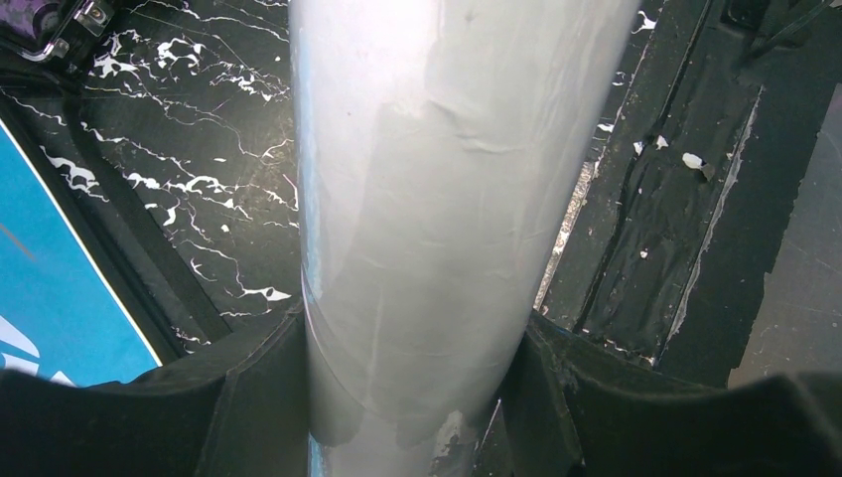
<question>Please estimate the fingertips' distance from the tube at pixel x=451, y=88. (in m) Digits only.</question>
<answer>0.096</answer>
